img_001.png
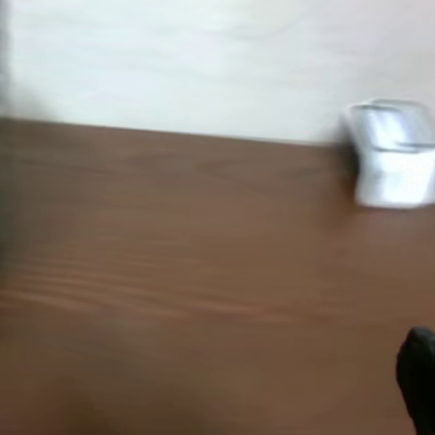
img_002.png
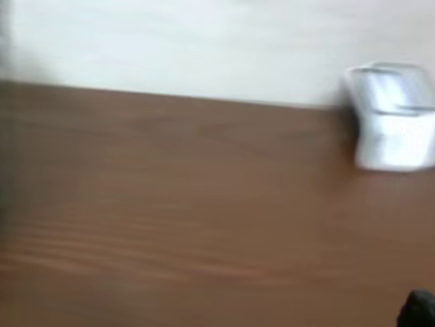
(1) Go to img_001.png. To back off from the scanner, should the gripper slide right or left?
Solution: left
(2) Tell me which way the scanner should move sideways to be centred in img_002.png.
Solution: left
